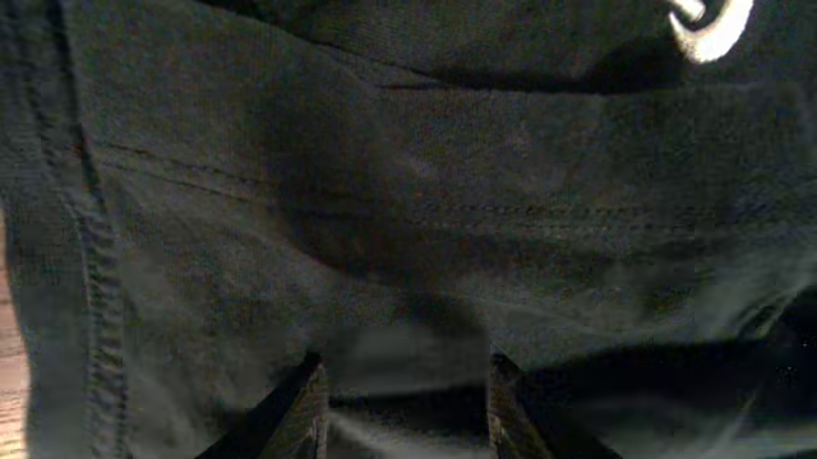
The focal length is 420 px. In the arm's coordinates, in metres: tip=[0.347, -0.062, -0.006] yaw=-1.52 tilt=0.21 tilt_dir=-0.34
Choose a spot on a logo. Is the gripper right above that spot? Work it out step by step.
Logo: pixel (710, 31)
Where the gripper would land: (405, 361)
Offset right in the picture ≈ 0.058 m
Offset up in the picture ≈ 0.074 m
Picture right, in the arm's axes = (cos(yaw), sin(yaw)) = (cos(-1.52), sin(-1.52)) = (0.051, -0.999)
Picture up, in the arm's axes = (-sin(yaw), cos(yaw)) = (0.999, 0.051)
Move = offset right · picture right + offset up · picture up = 0.058 · (0.051, -0.999) + 0.074 · (0.999, 0.051) = (0.077, -0.054) m
New position = tip + move = (0.347, -0.062) + (0.077, -0.054) = (0.424, -0.116) m
Length of the move = √(0.077² + (-0.054)²) = 0.094 m
Lined up (within 0.02 m)? 0.094 ≥ 0.02, so no
